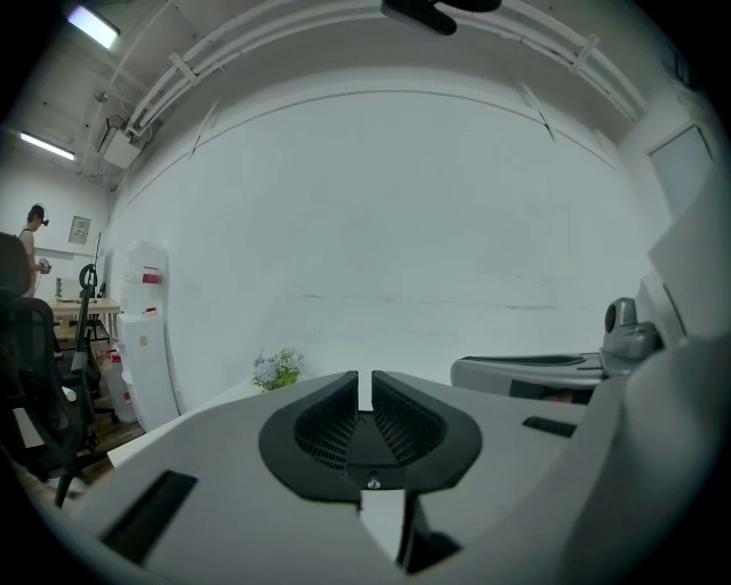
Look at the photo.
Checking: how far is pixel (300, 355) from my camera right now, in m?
Approximately 0.535 metres.
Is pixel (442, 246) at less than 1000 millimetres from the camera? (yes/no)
Yes.
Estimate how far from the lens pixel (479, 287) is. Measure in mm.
Approximately 519 millimetres.
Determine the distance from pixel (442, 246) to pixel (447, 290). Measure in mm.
Approximately 149 millimetres.
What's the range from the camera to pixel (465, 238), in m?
Approximately 0.529 metres.
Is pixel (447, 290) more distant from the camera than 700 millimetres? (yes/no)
No.
